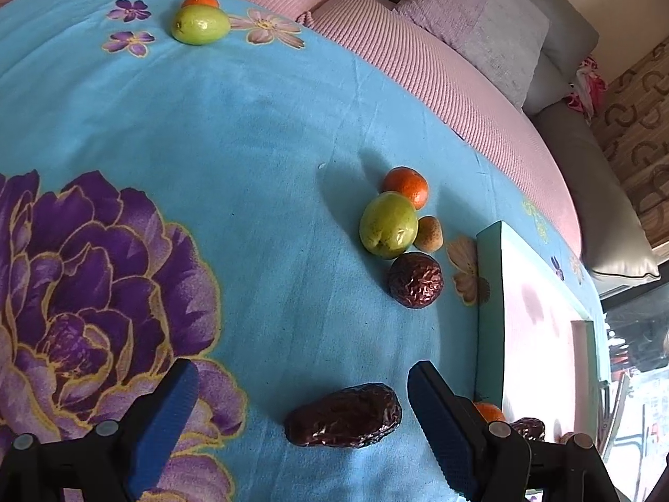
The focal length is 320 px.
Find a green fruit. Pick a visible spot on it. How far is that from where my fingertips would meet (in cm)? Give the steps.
Where the fingertips would meet: at (301, 359), depth: about 13.1 cm
Green fruit: at (390, 221), depth: about 18.5 cm
Forward = object depth - fingertip depth = 18.5 - 13.1 = 5.4 cm
Right of the fingertips: about 5.3 cm
Down from the fingertips: about -6.7 cm
Straight-line distance = sqrt(forward^2 + right^2 + down^2) = sqrt(5.4^2 + 5.3^2 + (-6.7)^2) = 10.1 cm
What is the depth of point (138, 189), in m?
0.147
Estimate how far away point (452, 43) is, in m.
0.528
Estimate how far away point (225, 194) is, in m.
0.170
